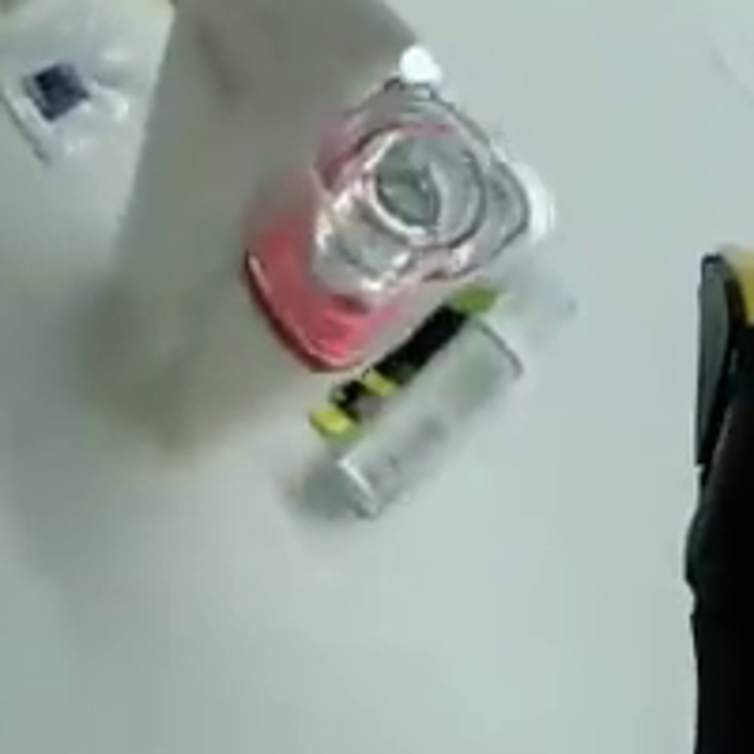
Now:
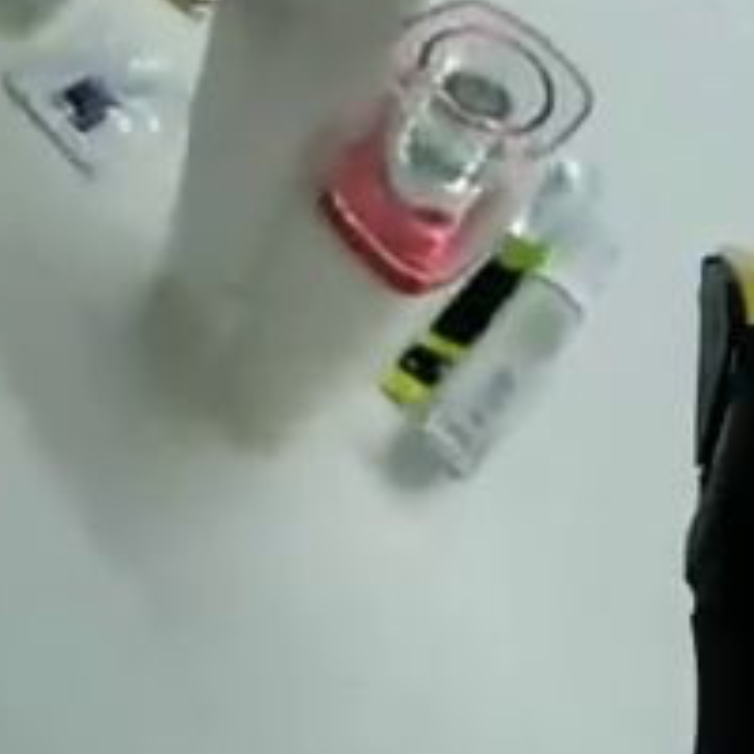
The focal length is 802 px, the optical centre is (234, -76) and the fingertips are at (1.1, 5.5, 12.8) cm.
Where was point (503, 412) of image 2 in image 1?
[425, 458]
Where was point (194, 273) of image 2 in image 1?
[140, 290]
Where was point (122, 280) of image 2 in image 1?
[74, 274]
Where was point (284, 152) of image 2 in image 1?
[227, 206]
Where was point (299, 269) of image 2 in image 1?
[223, 322]
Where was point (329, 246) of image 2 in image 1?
[252, 315]
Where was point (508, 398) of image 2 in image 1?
[433, 444]
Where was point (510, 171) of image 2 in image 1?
[423, 284]
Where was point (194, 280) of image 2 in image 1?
[140, 295]
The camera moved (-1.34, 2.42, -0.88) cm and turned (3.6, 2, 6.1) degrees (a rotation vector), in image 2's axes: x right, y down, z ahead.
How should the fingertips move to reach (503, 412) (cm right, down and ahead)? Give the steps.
Match in image 1: (425, 458)
Lens distortion: too large to triangulate
Estimated depth ≈ 21.5 cm
Right of the camera ≈ 8.7 cm
Down from the camera ≈ 15.9 cm
Offset = (right, down, depth) − fingertips = (8.7, 15.9, 21.5) − (1.1, 5.5, 12.8) = (7.6, 10.4, 8.7) cm
Between the fingers? no
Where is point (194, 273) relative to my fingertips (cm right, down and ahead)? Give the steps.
Match in image 1: (140, 290)
Lens distortion: too large to triangulate
Estimated depth ≈ 24.5 cm
Right of the camera ≈ -1.3 cm
Down from the camera ≈ 11.4 cm
Offset = (right, down, depth) − fingertips = (-1.3, 11.4, 24.5) − (1.1, 5.5, 12.8) = (-2.4, 5.9, 11.7) cm
Between the fingers? no
